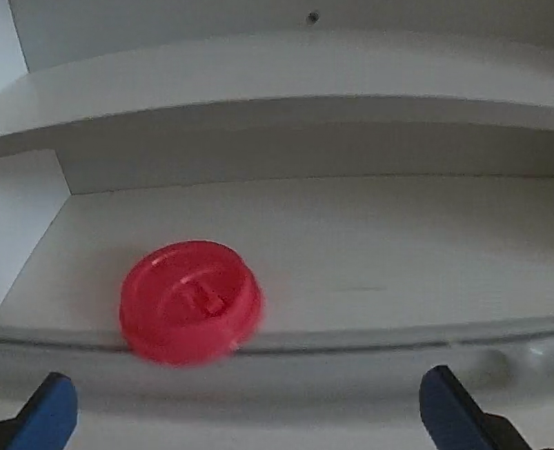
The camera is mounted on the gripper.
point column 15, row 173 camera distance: 27.6 centimeters
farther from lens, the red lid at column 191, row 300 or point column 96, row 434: the red lid at column 191, row 300
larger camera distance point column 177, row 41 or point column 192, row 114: point column 177, row 41
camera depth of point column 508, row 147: 31.2 centimeters
